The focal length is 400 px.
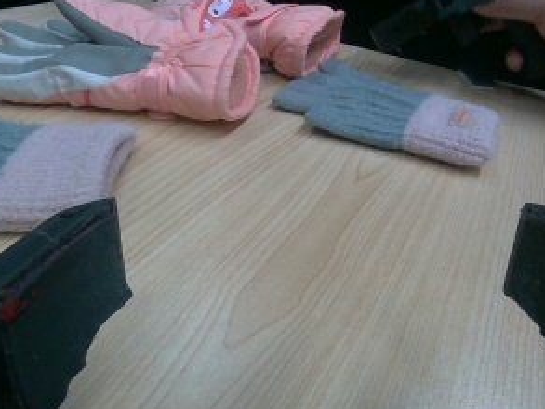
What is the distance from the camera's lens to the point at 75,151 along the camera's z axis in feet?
0.671

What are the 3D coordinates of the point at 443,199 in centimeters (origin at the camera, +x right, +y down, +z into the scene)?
(9.4, -0.3, 21.9)

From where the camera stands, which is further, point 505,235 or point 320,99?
point 320,99

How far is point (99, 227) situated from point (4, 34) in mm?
314

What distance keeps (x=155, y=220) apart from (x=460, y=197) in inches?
6.41

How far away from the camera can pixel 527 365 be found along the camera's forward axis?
0.141 m

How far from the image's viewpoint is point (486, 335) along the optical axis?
150mm

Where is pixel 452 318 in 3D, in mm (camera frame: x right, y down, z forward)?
(70, 45, 156)

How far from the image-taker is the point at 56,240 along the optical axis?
0.232 ft

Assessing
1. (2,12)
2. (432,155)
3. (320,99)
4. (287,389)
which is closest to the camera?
(287,389)

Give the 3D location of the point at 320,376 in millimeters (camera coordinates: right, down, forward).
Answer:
(16, 57, 133)

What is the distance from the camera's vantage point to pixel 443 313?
15.8cm

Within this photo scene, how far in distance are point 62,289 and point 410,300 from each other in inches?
5.20

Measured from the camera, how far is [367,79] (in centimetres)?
32.3

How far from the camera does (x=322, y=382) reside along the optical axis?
13.2cm

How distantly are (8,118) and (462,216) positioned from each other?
0.282m

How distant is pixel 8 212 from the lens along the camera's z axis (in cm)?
17.6

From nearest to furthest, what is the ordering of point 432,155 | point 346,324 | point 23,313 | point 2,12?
point 23,313 < point 346,324 < point 432,155 < point 2,12

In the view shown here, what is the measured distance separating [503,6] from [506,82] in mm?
99

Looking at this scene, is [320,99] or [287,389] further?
[320,99]

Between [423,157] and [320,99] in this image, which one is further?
[320,99]

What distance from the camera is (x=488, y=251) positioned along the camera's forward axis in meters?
0.188
